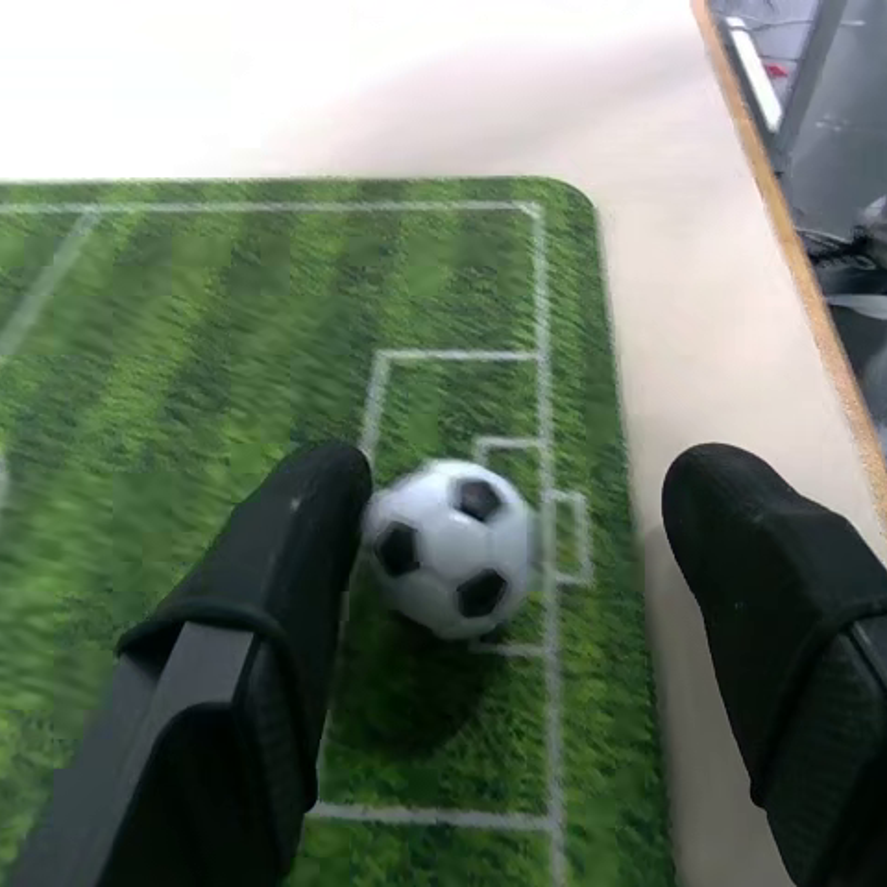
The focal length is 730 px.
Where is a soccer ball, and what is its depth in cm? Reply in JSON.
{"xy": [451, 549], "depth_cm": 8.5}
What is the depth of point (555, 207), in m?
0.157
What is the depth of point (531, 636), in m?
0.098
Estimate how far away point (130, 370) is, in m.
0.131
